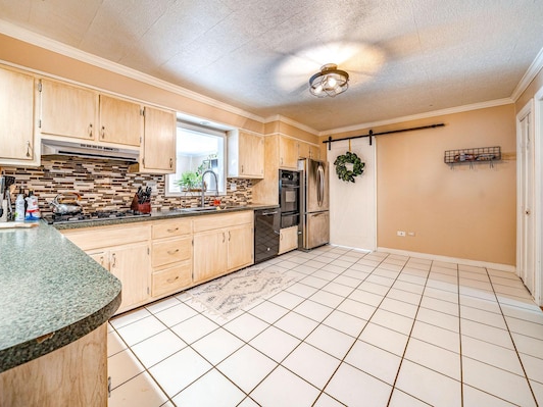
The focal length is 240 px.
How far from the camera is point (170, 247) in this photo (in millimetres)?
2514

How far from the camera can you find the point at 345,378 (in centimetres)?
155

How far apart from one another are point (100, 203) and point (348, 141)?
441 cm

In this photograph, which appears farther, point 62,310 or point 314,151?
point 314,151

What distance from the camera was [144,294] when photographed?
2291 millimetres

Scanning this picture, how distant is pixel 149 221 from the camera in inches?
91.5

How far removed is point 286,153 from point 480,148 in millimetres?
2921

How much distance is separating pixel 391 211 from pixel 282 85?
3058 mm

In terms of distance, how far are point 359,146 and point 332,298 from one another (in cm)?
327

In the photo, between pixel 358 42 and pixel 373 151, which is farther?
pixel 373 151

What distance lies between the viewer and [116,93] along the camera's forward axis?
2.39 meters

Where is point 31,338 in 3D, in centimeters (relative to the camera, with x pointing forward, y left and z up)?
(42, 45, -25)

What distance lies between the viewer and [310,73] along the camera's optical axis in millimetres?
2801

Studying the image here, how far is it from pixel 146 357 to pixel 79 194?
1731 mm

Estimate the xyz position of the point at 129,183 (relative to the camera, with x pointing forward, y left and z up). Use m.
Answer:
(2.73, 1.70, 0.24)

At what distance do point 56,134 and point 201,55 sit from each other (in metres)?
1.51

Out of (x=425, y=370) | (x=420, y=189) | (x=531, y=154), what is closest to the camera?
(x=425, y=370)

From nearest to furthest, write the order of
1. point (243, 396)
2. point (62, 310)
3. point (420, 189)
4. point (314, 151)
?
point (62, 310)
point (243, 396)
point (420, 189)
point (314, 151)

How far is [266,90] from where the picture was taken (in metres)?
3.17

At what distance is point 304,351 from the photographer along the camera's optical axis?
5.86 feet

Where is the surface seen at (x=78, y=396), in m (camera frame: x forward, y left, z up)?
(0.55, 0.47, -0.47)

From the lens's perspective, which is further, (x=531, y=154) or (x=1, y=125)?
(x=531, y=154)

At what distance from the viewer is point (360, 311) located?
2.38 m
